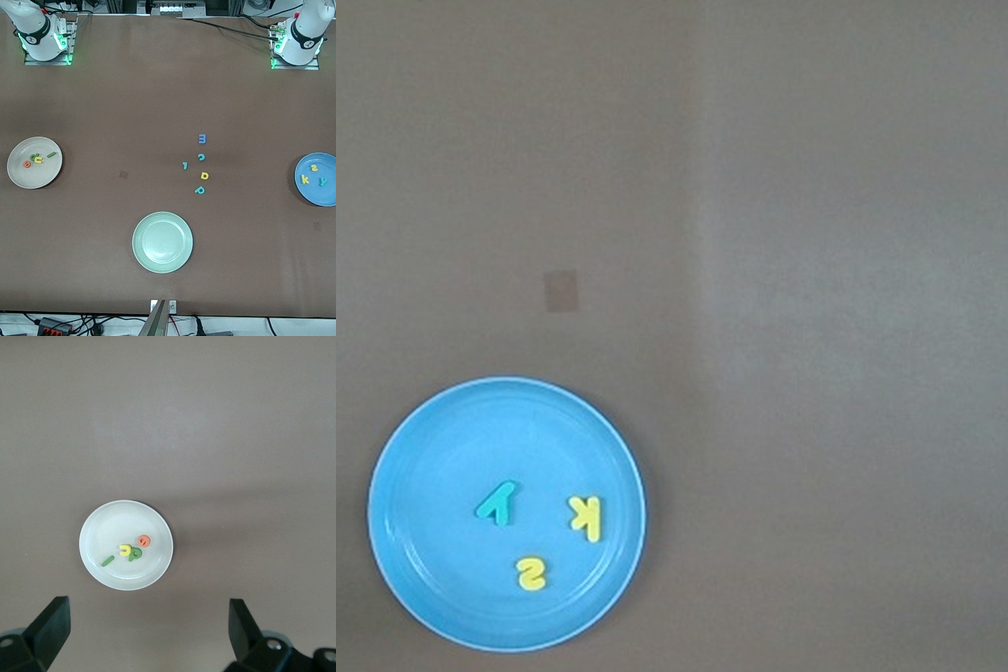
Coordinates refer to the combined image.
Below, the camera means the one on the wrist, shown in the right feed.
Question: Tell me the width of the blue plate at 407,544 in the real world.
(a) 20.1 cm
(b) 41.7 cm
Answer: (a)

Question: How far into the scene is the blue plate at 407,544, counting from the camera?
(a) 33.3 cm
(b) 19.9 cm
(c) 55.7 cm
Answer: (c)

